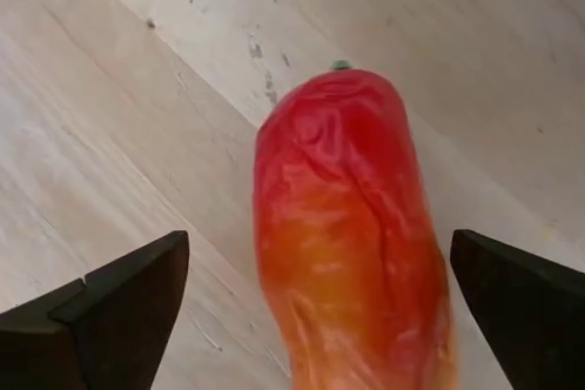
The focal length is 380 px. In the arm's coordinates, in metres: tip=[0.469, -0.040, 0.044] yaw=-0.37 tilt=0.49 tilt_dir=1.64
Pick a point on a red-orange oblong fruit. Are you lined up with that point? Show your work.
Red-orange oblong fruit: at (352, 267)
Where the gripper would land: (319, 244)
Offset right in the picture ~ 0.010 m
Offset up in the picture ~ -0.005 m
Picture right, in the arm's axes = (cos(yaw), sin(yaw)) = (cos(-0.37), sin(-0.37)) = (0.932, -0.362)
Picture up, in the arm's axes = (-sin(yaw), cos(yaw)) = (0.362, 0.932)
Move = offset right * picture right + offset up * picture up = 0.010 * (0.932, -0.362) + (-0.005) * (0.362, 0.932) = (0.008, -0.008) m
Target = tip + move = (0.469, -0.040) + (0.008, -0.008) = (0.477, -0.048) m
Distance to move = sqrt(0.008**2 + (-0.008)**2) = 0.011 m
Lined up (within 0.02 m)? 0.011 < 0.02, so yes
